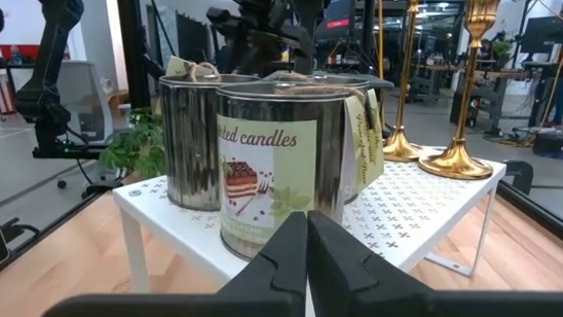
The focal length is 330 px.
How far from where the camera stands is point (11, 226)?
0.409 meters

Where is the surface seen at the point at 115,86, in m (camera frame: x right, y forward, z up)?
(-2.437, 4.861, 1.048)

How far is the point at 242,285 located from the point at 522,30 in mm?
4990

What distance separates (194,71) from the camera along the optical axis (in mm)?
254

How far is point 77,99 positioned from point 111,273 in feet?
7.451

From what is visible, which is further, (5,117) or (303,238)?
(5,117)

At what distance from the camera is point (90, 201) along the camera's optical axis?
1.884 feet

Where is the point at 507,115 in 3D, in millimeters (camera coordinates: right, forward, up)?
(2991, 4452, 564)

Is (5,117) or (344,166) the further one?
(5,117)

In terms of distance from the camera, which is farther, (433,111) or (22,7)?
(433,111)

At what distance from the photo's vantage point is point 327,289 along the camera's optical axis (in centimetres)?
7.9

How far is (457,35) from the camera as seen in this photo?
5403 mm

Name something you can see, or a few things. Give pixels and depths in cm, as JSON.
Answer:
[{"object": "tins", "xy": [258, 154], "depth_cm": 15.9}]

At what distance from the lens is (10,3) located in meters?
3.577

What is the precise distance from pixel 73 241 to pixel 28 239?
0.193ft

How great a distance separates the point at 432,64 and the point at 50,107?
6.042 meters

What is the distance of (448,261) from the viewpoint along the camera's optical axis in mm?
412

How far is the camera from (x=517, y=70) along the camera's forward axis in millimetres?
3862
